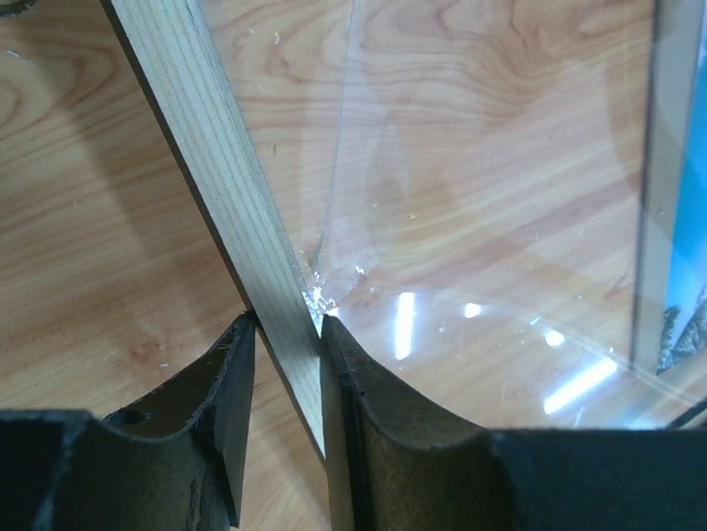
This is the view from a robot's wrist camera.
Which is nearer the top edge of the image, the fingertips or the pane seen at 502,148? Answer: The pane seen at 502,148.
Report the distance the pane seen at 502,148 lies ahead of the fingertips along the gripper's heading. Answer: 10.3 cm.
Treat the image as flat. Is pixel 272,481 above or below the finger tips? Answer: Below.
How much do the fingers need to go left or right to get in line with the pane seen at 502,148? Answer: 9.9 cm to the right.
